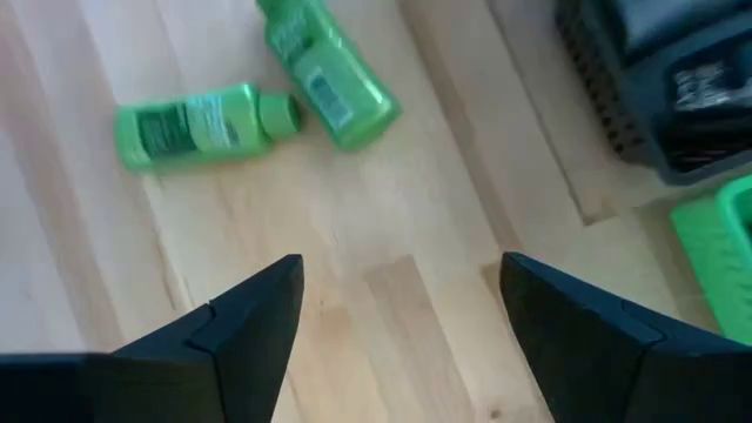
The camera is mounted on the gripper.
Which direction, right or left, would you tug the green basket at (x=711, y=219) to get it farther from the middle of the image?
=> right
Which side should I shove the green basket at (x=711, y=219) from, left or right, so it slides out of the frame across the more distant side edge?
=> right
